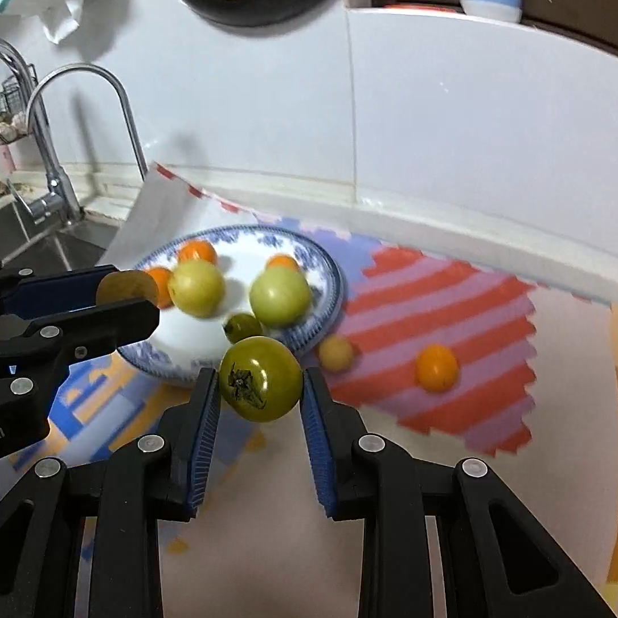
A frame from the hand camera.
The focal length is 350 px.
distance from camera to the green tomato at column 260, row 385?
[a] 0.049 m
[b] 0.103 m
b
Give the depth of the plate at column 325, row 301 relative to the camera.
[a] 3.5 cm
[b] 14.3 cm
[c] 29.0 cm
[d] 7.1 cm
c
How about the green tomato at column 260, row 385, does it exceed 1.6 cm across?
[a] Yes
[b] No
a
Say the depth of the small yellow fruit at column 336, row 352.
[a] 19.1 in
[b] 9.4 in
b
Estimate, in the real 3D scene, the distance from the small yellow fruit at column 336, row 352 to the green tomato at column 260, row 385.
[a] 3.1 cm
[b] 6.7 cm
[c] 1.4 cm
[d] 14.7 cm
d
